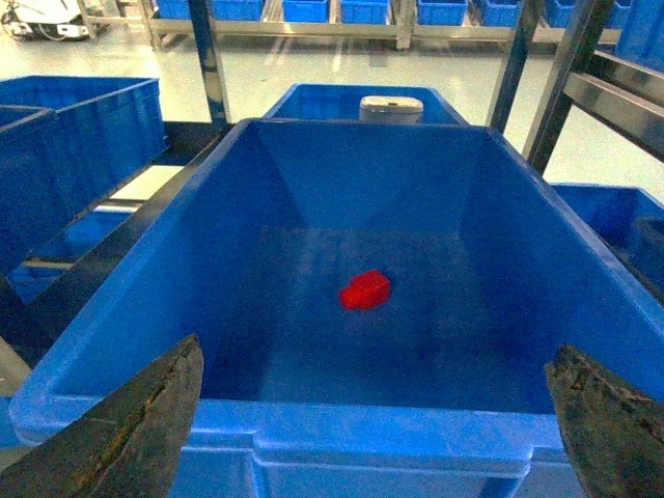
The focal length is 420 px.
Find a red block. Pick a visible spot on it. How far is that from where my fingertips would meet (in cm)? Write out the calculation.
Where the fingertips would meet: pixel (377, 350), depth: about 10.1 cm
Red block: pixel (365, 289), depth: about 49.3 cm
Ahead = object depth - fingertip depth = 49.3 - 10.1 = 39.2 cm
Right of the fingertips: about 2.1 cm
Down from the fingertips: about 1.7 cm
Total distance = sqrt(ahead^2 + right^2 + down^2) = sqrt(39.2^2 + 2.1^2 + 1.7^2) = 39.3 cm
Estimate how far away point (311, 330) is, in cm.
48.0
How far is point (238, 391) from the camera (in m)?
0.41
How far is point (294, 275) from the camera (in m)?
0.56
